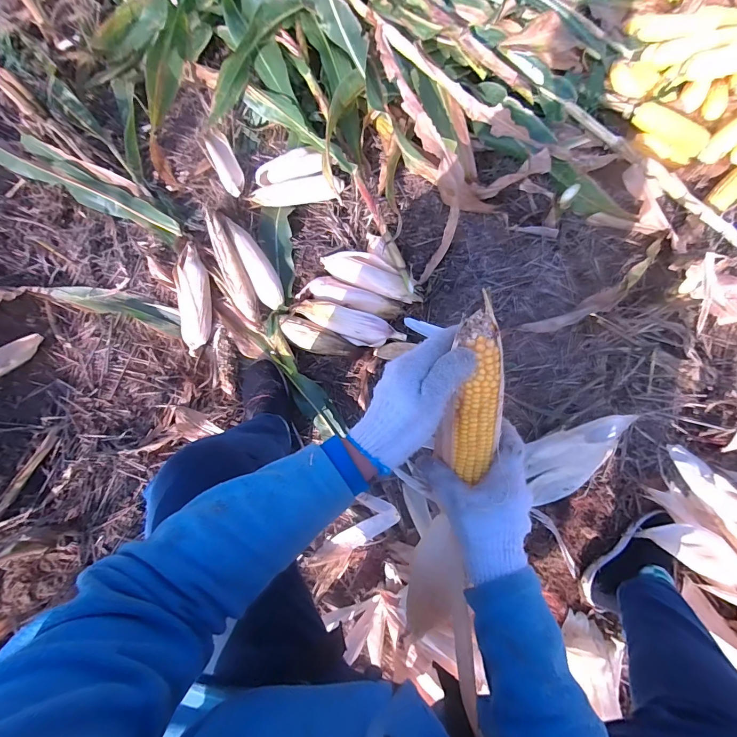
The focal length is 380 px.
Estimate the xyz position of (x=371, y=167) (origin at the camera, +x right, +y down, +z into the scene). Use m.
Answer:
(0.009, -0.549, 1.026)

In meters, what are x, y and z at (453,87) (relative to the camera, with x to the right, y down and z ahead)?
(0.204, -0.678, 0.904)

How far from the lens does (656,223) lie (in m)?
0.914

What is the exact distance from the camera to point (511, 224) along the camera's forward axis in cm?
98.0

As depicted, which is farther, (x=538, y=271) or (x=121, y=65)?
(x=121, y=65)

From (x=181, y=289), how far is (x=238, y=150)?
0.455m

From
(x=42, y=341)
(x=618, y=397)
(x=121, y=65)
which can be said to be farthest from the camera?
(x=121, y=65)

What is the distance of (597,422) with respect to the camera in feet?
2.594

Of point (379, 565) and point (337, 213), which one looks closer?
point (379, 565)

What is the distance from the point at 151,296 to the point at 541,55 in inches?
45.40

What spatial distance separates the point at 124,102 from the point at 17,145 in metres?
0.303

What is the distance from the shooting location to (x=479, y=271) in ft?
2.972

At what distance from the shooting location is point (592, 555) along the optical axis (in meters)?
0.716

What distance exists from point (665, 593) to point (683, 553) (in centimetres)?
13.4

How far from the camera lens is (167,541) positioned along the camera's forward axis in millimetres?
287

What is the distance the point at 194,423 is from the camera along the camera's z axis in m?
0.798

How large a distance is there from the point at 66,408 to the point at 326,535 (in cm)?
66.7

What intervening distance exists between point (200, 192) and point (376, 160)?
481 millimetres

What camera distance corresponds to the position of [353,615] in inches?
28.35

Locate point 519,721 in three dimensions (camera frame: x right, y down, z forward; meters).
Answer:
(0.117, 0.274, 0.291)

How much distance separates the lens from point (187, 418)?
2.702ft

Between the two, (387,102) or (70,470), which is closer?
(70,470)

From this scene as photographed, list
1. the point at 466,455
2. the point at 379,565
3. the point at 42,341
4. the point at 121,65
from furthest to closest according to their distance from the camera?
the point at 121,65 > the point at 42,341 > the point at 379,565 > the point at 466,455
